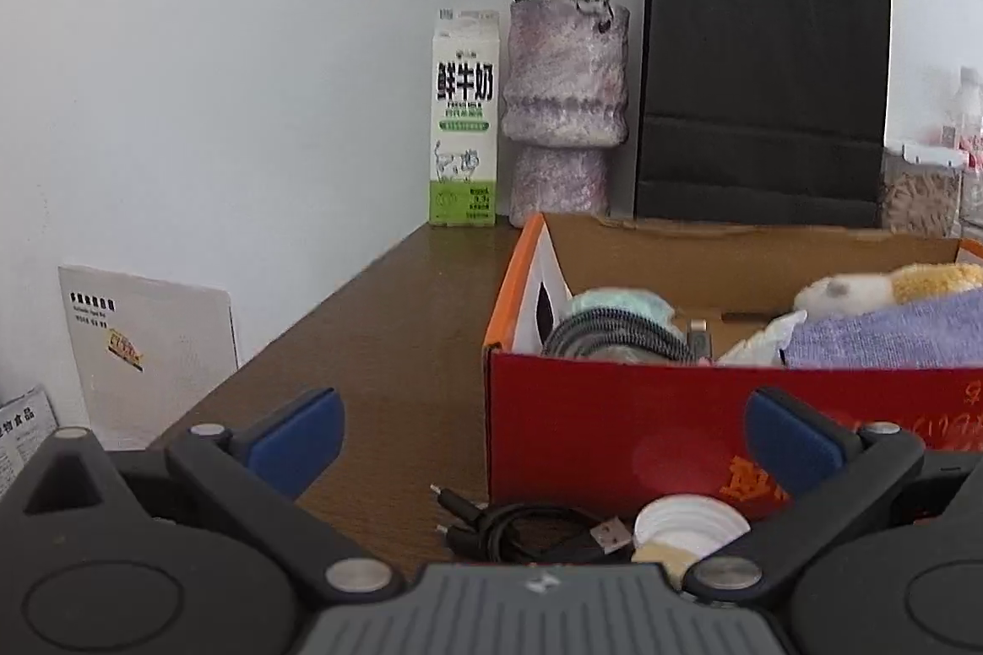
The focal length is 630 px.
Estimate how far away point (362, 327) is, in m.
0.401
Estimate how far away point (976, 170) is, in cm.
57.5
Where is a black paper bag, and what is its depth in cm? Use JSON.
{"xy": [763, 83], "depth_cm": 59.4}
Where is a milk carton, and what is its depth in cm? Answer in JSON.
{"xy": [464, 144], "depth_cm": 66.1}
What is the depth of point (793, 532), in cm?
6.6
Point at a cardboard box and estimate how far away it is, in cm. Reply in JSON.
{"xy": [609, 438], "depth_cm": 21.0}
